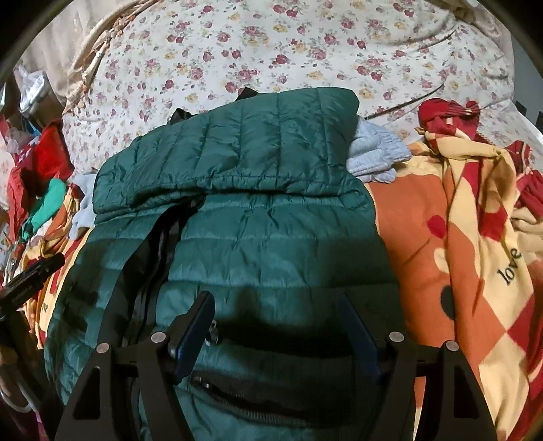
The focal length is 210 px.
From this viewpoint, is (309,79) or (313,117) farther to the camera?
(309,79)

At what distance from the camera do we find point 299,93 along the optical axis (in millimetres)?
231

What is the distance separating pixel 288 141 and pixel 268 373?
0.217 meters

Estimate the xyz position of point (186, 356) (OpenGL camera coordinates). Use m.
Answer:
(-0.034, -0.046, -0.068)

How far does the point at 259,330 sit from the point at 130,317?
0.136 m

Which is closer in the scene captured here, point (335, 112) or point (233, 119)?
point (335, 112)

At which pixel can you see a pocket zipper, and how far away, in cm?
[251,390], 11.1 cm

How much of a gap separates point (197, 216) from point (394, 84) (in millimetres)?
417

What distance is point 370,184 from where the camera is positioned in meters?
0.267

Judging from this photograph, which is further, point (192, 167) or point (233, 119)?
point (233, 119)

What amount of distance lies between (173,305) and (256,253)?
8.5cm

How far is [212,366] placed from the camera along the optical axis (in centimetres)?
12.4

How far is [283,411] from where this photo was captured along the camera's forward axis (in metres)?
0.099

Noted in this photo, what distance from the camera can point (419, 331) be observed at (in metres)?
0.127

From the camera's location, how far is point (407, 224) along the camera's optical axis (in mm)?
208

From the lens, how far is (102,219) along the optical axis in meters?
0.281

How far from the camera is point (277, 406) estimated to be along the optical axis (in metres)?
0.101

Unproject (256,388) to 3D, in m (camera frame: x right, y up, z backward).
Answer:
(-0.011, -0.096, -0.111)
